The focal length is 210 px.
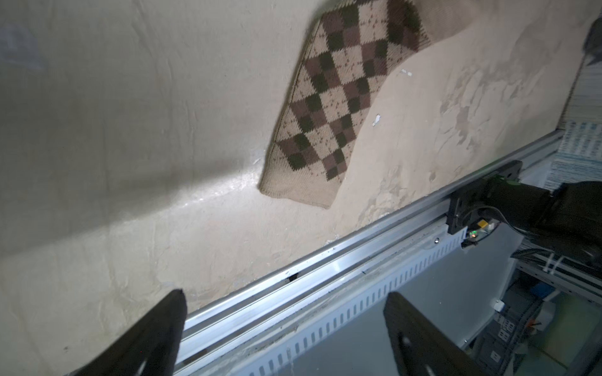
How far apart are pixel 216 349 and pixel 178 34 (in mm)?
228

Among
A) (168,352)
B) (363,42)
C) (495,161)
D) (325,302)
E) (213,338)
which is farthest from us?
(495,161)

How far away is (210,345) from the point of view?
0.187 metres

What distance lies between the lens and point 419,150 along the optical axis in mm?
242

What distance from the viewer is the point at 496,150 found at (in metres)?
0.339

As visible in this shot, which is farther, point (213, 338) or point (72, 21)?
point (213, 338)

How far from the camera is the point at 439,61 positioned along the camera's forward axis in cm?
21.2

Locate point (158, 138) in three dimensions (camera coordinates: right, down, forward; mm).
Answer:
(-82, -27, 117)

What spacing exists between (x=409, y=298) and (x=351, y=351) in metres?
0.120

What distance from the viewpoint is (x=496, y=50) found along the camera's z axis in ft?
0.833

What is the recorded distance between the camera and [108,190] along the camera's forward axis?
0.114 m

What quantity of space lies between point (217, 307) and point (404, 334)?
14.9 cm

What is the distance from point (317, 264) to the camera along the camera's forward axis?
0.221 m

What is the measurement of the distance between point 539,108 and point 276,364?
53.7cm

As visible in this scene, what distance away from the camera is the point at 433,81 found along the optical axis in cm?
21.7

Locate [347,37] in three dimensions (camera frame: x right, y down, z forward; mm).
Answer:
(34, -103, 154)

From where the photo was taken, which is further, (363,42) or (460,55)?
(460,55)

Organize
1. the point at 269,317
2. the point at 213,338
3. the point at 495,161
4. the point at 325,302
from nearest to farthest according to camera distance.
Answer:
1. the point at 213,338
2. the point at 269,317
3. the point at 325,302
4. the point at 495,161

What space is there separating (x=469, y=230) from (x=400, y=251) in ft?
0.597

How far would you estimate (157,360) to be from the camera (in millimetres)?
78

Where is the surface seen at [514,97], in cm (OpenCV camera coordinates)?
(30.0, -12.1, 31.1)

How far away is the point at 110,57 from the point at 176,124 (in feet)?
0.127

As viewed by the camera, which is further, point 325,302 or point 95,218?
point 325,302
